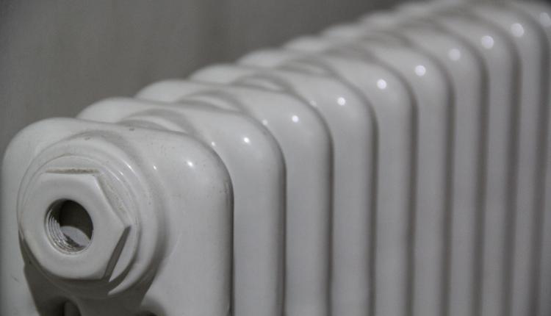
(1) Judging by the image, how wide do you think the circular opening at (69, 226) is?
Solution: 2.0 cm.
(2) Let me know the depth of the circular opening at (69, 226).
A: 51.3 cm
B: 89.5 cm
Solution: A
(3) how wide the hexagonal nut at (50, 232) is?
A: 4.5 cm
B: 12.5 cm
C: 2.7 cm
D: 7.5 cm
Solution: A
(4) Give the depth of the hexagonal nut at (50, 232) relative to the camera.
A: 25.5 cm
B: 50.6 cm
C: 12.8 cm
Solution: B
